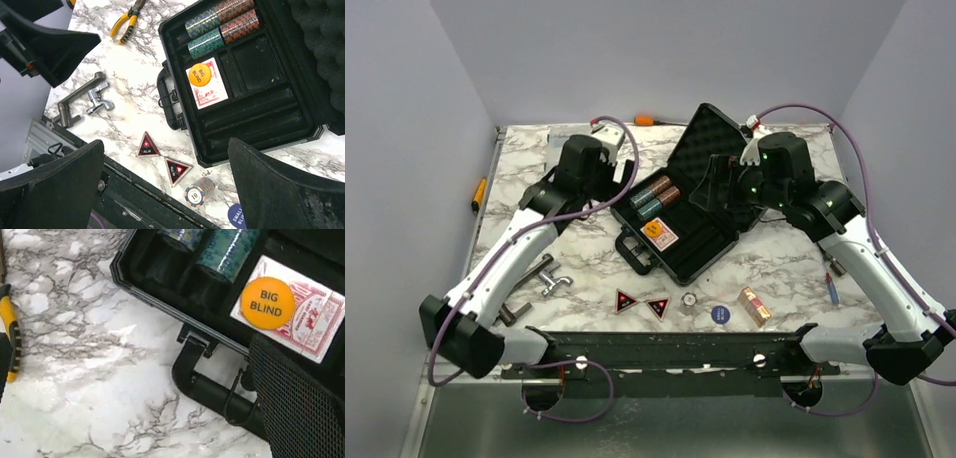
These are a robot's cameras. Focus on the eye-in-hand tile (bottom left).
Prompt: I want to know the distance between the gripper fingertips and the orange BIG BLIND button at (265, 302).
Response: roughly 239 mm

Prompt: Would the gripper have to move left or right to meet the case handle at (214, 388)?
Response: right

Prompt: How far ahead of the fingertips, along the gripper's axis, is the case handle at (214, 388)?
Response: roughly 83 mm

